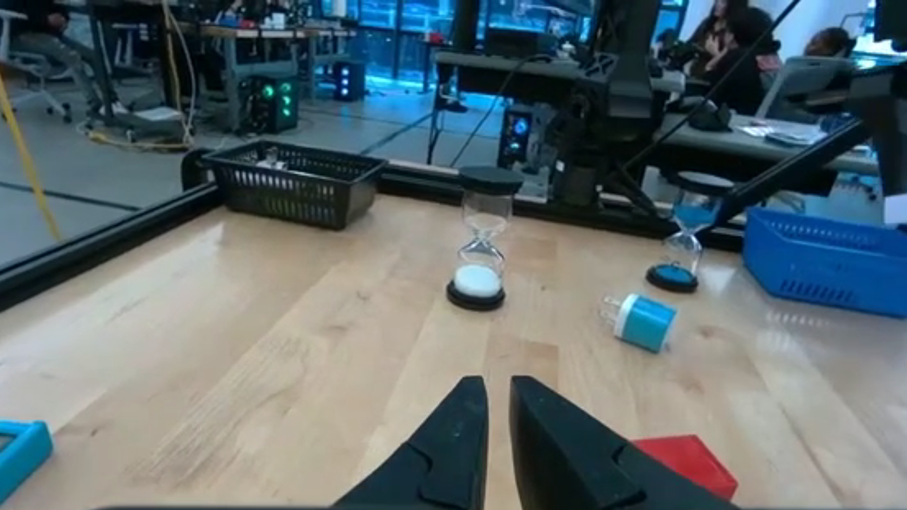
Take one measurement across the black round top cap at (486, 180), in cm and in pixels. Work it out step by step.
Physical size ~ 4.5 cm
Endpoints: (460, 180), (522, 180)
Size in the image = 522 - 460 = 62 px
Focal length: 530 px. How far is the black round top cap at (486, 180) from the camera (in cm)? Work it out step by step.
Depth = focal length * physical size / size in the image = 530 * 4.5 / 62 = 38.5 cm
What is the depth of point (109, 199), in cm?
277.0
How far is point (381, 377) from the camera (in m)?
0.313
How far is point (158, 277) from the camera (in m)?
0.394
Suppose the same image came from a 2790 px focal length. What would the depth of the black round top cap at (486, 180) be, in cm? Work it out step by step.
Depth = focal length * physical size / size in the image = 2790 * 4.5 / 62 = 202.5 cm
